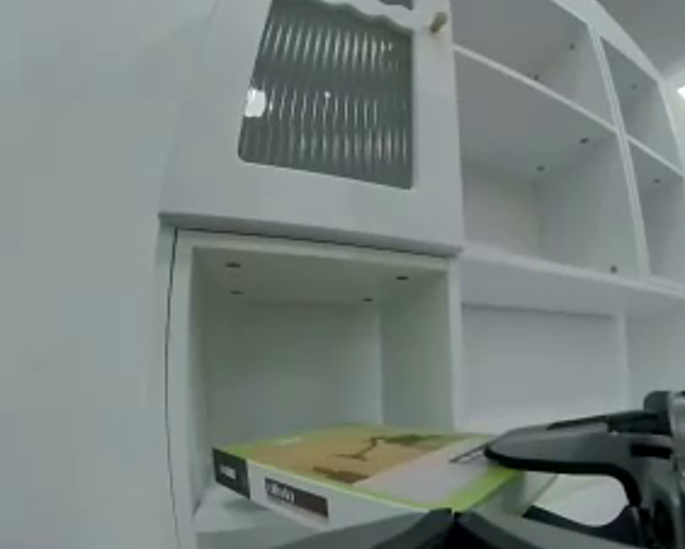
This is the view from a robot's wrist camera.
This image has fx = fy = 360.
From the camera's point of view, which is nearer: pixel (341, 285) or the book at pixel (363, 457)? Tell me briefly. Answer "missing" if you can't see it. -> Looks like the book at pixel (363, 457).
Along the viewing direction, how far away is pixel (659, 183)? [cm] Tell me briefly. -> The depth is 69 cm.
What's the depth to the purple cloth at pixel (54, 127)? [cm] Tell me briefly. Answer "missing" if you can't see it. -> missing
